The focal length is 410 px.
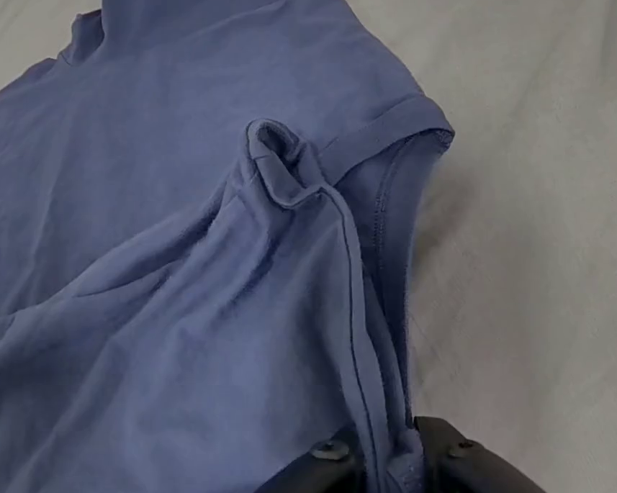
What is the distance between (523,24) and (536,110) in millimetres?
69

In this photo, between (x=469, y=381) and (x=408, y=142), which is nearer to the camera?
(x=469, y=381)

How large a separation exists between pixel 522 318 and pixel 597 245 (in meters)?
0.049

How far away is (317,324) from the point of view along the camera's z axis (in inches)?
5.61

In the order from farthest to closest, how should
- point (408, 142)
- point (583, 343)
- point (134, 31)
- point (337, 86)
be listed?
point (134, 31), point (337, 86), point (408, 142), point (583, 343)

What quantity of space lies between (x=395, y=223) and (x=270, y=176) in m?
0.053

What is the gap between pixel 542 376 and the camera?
133mm

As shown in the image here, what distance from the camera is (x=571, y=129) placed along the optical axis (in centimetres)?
16.3

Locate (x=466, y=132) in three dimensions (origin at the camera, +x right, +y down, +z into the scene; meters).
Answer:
(0.071, -0.054, 0.175)

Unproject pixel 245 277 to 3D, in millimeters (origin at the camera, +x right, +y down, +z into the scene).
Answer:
(-25, 12, 159)

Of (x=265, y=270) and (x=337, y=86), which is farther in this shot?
(x=337, y=86)

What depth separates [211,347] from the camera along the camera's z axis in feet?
0.529

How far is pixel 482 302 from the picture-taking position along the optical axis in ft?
0.487

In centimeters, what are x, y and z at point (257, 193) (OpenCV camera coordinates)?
(-2.1, -2.1, 16.2)

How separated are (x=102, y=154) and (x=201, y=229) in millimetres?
99

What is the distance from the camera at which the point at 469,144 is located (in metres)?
0.172

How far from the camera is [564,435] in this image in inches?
4.82

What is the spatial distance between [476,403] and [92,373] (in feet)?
0.561

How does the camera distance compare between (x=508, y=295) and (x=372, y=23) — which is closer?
(x=508, y=295)

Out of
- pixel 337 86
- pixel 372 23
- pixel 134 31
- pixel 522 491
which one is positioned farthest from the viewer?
pixel 134 31

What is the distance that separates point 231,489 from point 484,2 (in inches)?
11.41

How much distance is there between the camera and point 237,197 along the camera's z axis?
167 mm

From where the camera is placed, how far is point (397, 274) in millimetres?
151
